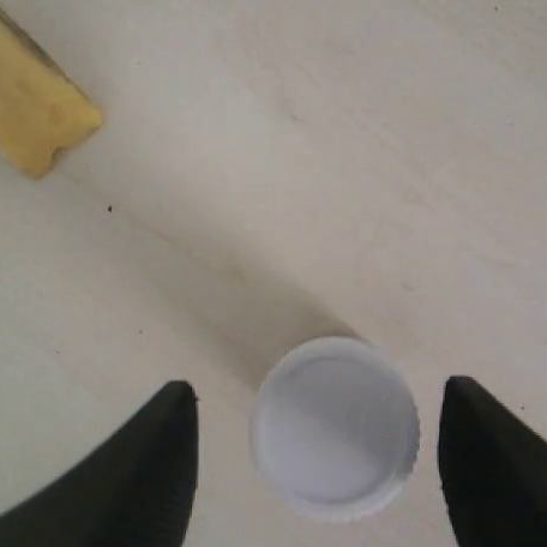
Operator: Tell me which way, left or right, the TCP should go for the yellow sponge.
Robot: left
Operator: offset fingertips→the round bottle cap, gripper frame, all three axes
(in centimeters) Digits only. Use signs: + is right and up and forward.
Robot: [+0.4, -0.3, +0.2]
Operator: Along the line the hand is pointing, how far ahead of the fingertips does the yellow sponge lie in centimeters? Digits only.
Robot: 9.9
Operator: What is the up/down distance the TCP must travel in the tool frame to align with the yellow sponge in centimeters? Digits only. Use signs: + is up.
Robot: +5.7
